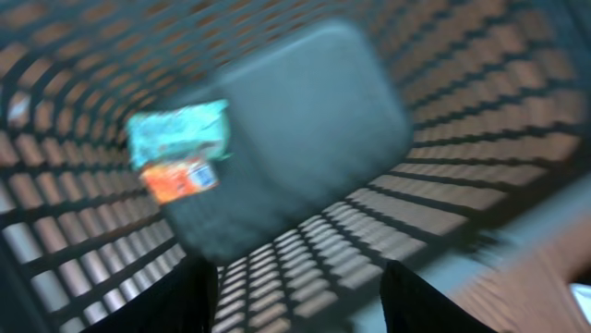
What direction, left or right, puts the gripper in line with the orange plastic snack packet at (175, 179)? Use a full sentence.

To center on the orange plastic snack packet at (175, 179), the arm must translate left.

How far must the end effector move forward until its tips are level with the pale green packet at (183, 133)? Use a full sentence.

The along-axis distance from the fingertips to the pale green packet at (183, 133) works out to 28.2 cm.

The pale green packet at (183, 133) on the left side of the tool?

yes

What depth would a depth sensor at the camera report for the orange plastic snack packet at (175, 179)? Use a full sentence.

The image puts the orange plastic snack packet at (175, 179) at a depth of 35.2 cm.

